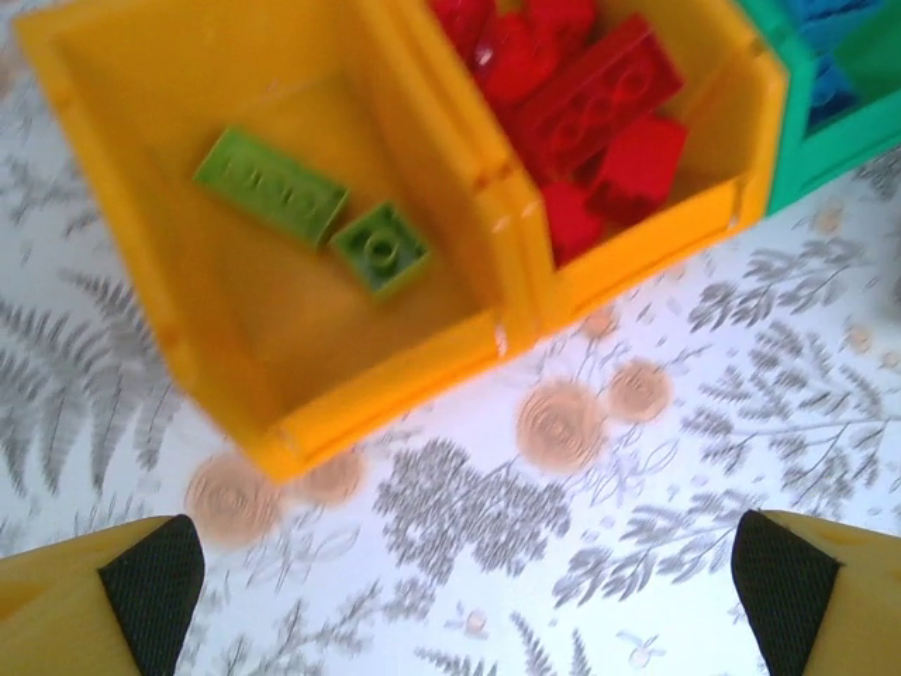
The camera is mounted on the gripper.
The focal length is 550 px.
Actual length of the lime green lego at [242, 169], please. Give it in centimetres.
Probably 6.6 centimetres.
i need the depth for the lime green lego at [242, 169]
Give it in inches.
Roughly 9.8 inches.
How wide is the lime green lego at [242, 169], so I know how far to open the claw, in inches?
Close to 1.2 inches.
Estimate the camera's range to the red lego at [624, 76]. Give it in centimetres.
22.1 centimetres from the camera.
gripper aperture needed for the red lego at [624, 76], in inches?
Maybe 1.4 inches.
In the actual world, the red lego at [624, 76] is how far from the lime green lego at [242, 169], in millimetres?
The distance is about 170 millimetres.
